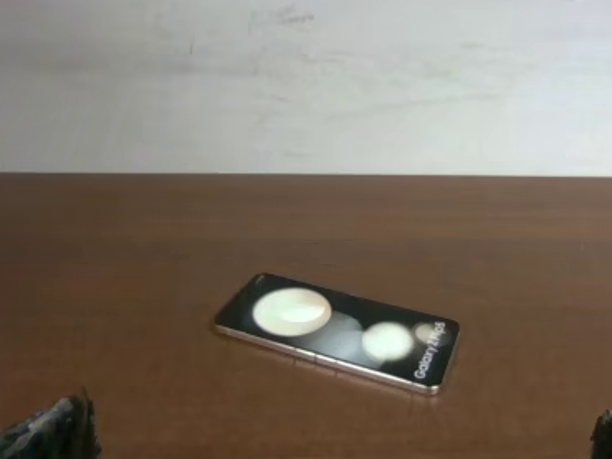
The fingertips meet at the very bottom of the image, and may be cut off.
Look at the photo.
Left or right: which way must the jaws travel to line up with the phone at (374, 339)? Right.
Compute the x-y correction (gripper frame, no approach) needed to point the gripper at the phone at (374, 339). Right by 0.014m, down by 0.148m.
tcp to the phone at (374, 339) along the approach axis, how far 0.234m.
